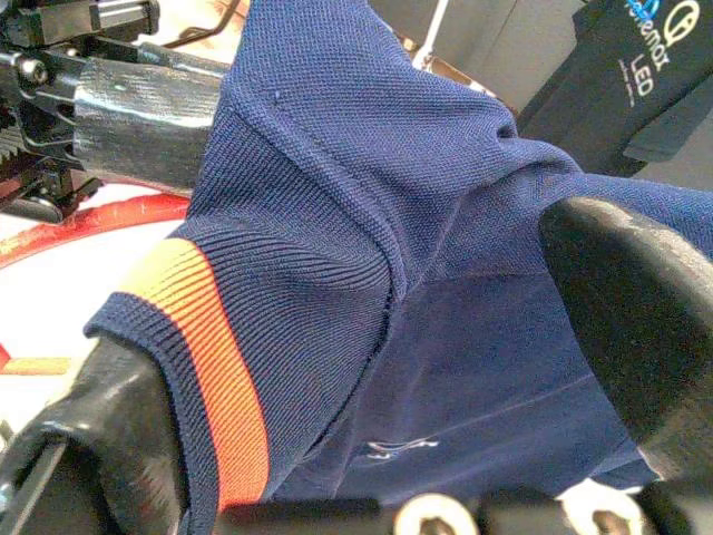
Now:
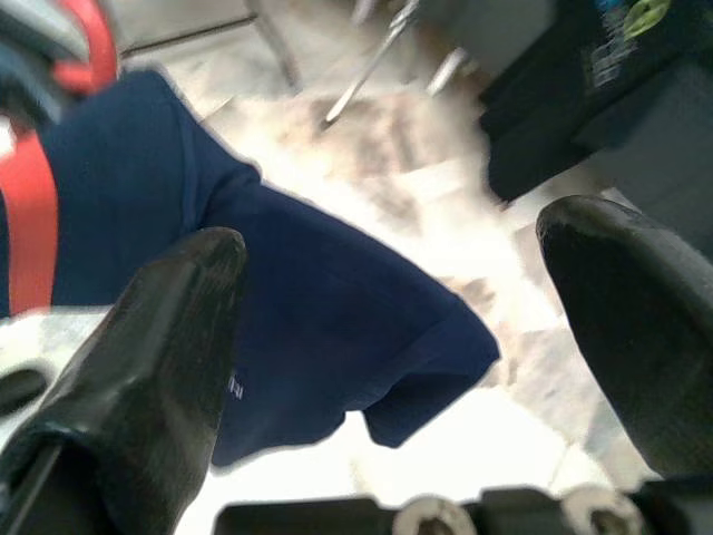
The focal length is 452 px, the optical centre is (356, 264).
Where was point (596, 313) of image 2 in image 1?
on the gripper
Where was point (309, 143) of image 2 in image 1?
hidden
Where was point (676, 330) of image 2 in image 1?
on the gripper
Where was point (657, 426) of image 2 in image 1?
on the gripper
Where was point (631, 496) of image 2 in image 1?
on the gripper
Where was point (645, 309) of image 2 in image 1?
on the gripper
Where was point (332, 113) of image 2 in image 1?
hidden
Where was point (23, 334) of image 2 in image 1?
hidden
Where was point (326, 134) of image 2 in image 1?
hidden
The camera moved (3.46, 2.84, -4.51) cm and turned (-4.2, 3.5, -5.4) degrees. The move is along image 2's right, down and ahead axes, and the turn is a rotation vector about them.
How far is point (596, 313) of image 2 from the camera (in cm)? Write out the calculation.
Same point in image 1: it moves with the camera, so can't triangulate
Estimated depth ≈ 8.2 cm
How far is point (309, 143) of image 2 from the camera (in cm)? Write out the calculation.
Same point in image 1: hidden, so can't triangulate
Estimated depth ≈ 119.9 cm
